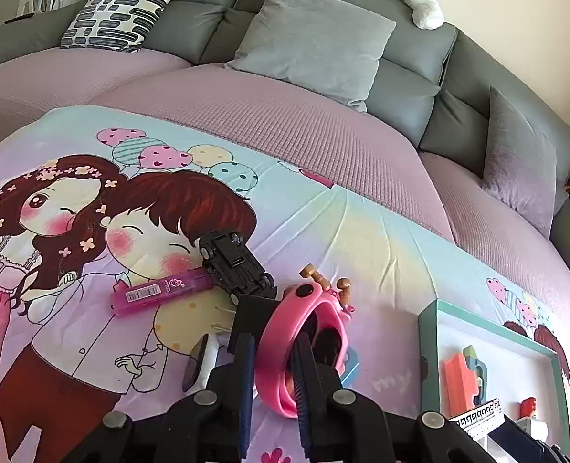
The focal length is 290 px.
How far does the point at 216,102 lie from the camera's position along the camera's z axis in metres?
0.512

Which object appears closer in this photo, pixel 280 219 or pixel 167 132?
pixel 280 219

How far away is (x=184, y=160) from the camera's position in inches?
12.83

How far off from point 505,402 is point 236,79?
2.589 feet

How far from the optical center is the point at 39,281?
0.553 feet

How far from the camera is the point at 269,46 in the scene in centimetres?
68.9

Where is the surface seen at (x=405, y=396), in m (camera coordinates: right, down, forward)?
(0.105, 0.136, 0.205)

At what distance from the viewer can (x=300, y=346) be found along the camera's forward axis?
10.4 centimetres

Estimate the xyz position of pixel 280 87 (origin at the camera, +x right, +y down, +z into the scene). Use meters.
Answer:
(-0.007, -0.366, 0.678)

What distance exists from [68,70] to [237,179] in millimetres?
677

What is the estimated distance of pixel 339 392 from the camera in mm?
74

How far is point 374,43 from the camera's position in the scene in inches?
28.48

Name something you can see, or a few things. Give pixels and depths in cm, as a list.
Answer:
- black toy car [233, 261]: 22.1 cm
- pink watch [288, 345]: 11.0 cm
- pink lead case [161, 292]: 19.8 cm

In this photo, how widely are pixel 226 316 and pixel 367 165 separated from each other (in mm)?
393

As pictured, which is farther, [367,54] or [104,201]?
[367,54]

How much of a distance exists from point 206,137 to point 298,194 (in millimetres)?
168

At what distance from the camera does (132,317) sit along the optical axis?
0.607ft

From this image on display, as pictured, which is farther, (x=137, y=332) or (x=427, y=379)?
(x=427, y=379)
